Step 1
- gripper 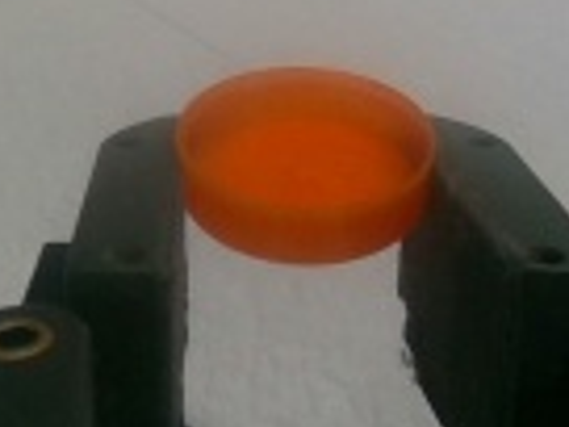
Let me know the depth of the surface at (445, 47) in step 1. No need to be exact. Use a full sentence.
Measured from the camera, the surface at (445, 47) in step 1 is 21 cm away.
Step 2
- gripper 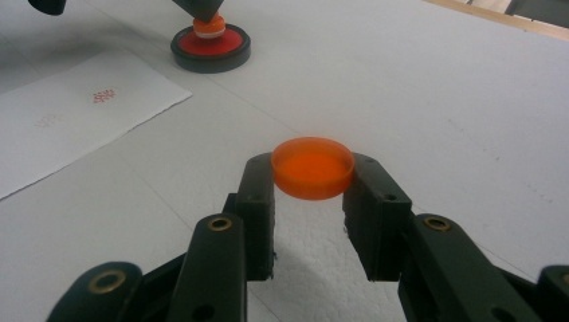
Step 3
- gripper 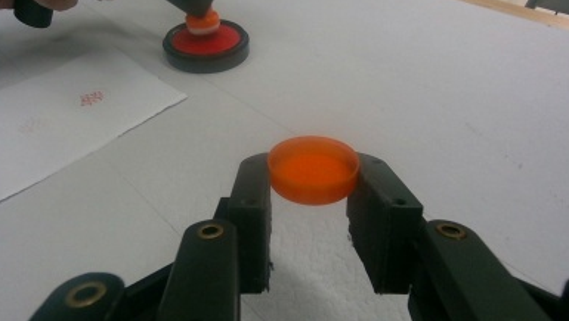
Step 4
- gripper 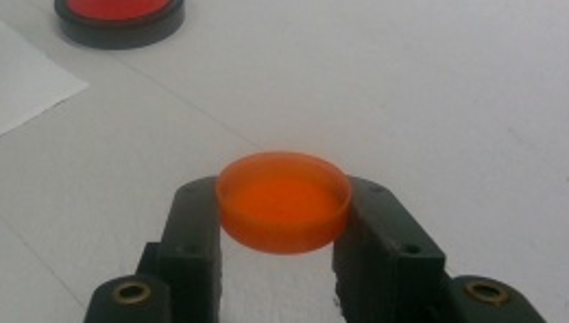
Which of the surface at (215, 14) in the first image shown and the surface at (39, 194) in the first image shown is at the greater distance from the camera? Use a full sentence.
Of the surface at (215, 14) in the first image shown and the surface at (39, 194) in the first image shown, the one with the larger depth is the surface at (215, 14) in the first image shown.
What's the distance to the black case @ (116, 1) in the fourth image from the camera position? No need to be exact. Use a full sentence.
Along the camera's viewing axis, the black case @ (116, 1) in the fourth image is 25 cm out.
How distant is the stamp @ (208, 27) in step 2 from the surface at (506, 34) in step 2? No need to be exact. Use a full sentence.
The real-world distance between the surface at (506, 34) in step 2 and the stamp @ (208, 27) in step 2 is approximately 30 cm.
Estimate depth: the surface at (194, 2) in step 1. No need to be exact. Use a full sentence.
Measured from the camera, the surface at (194, 2) in step 1 is 21 cm away.
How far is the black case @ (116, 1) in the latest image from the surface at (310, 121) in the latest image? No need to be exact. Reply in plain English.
Straight-line distance, the black case @ (116, 1) in the latest image to the surface at (310, 121) in the latest image: 13 cm.
